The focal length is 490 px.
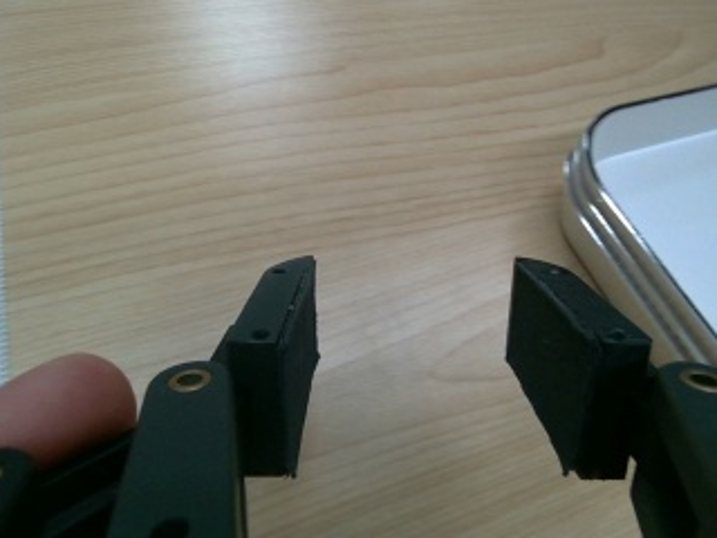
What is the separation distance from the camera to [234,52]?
0.19 metres

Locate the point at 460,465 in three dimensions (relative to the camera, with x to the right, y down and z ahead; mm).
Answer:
(27, 51, 126)

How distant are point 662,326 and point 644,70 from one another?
15.2 centimetres

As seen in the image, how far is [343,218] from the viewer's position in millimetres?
160

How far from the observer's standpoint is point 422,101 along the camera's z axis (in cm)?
19.3

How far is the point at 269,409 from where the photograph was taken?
0.239ft

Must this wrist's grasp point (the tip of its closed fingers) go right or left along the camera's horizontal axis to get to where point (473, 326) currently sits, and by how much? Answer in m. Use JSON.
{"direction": "right", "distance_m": 0.022}

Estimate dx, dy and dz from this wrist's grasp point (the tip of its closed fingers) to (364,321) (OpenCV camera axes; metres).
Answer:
(-0.012, 0.009, 0.030)

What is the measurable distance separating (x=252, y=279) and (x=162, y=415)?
0.09 meters

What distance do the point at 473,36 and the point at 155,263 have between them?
0.567 ft

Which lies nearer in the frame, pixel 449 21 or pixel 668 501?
pixel 668 501

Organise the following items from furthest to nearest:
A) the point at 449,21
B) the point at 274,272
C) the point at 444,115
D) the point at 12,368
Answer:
the point at 449,21 → the point at 444,115 → the point at 12,368 → the point at 274,272

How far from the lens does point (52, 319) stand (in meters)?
0.13

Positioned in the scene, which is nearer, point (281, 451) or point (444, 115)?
point (281, 451)

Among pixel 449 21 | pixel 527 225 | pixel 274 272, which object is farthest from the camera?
pixel 449 21

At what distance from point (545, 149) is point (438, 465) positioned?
0.13m

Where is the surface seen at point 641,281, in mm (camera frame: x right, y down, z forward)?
(84, 4, 141)

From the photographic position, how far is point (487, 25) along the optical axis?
228 mm

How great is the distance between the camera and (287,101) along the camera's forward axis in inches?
7.20

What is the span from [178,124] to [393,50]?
0.10 meters

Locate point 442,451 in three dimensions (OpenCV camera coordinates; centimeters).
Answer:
(2.2, 4.8, 12.7)

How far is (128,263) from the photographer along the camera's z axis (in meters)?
0.14

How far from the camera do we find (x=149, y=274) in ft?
0.46

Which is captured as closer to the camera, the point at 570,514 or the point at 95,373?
the point at 95,373

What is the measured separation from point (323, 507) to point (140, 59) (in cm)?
16.9

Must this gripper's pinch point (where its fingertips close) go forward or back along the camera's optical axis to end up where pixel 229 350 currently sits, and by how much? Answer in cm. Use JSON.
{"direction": "back", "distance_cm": 4.0}

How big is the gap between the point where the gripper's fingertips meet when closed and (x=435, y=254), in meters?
0.05
